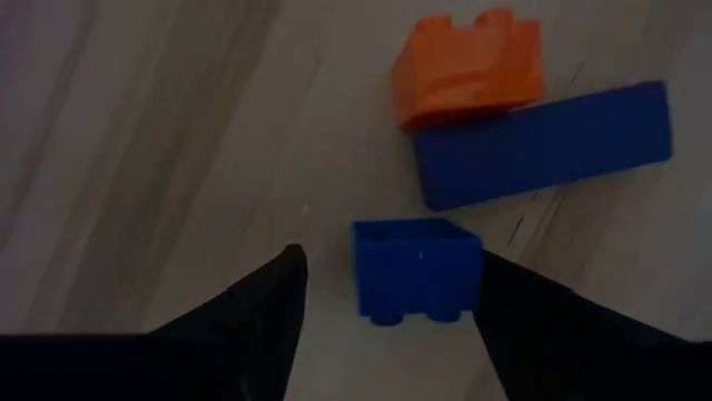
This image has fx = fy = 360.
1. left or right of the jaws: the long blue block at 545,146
right
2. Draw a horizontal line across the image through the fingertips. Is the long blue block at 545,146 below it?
No.
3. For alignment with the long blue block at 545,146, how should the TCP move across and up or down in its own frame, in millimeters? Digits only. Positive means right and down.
(46, -35)
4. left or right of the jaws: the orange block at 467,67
right
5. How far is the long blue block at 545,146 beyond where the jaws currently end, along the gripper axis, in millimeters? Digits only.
10
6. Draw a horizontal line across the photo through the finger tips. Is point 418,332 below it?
Yes.
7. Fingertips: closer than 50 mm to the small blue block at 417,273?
Yes.
